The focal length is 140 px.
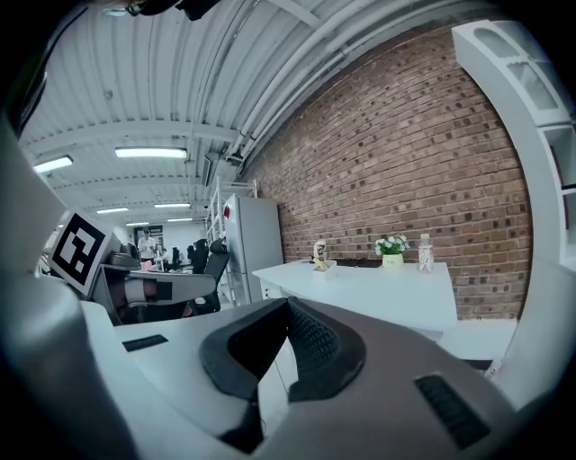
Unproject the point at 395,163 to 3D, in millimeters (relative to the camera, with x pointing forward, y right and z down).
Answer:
(680, 675, -439)

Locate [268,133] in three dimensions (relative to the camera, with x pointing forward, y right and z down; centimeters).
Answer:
(175.1, -29.9, -146.4)

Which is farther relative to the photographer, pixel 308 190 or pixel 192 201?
pixel 192 201

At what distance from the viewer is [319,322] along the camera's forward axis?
6.8cm

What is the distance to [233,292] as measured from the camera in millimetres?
1685

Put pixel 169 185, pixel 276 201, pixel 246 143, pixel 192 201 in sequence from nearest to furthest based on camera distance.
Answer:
pixel 276 201 → pixel 246 143 → pixel 169 185 → pixel 192 201

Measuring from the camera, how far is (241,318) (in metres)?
0.07

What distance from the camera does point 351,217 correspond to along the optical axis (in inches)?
38.57

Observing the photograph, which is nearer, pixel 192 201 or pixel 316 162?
pixel 316 162

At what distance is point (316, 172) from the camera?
3.952 feet

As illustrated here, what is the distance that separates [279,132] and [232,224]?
4.528 ft

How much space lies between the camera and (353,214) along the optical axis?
0.96 m

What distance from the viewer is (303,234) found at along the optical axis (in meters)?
1.41

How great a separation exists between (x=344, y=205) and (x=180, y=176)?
3930 millimetres

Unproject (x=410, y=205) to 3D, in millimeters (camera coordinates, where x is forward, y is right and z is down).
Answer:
(646, 727, -160)

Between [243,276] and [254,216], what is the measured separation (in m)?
0.63

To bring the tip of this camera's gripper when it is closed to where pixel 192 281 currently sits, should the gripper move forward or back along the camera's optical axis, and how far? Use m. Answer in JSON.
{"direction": "forward", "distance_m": 0.023}

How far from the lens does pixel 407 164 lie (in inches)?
24.63

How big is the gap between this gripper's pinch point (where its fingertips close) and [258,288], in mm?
1432

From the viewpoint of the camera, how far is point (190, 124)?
4.785ft

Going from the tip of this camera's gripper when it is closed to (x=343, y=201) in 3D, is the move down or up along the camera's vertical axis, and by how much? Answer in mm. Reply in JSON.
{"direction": "up", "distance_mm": 294}

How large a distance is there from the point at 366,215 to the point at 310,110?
4.111ft

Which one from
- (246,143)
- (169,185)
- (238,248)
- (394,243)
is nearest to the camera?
(394,243)

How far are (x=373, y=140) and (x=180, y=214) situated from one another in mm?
4980

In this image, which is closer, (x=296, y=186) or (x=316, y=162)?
(x=316, y=162)

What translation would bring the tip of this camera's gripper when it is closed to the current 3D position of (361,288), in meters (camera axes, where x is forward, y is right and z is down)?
(0.389, 0.302, 0.179)

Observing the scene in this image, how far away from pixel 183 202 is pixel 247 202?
12.616 ft
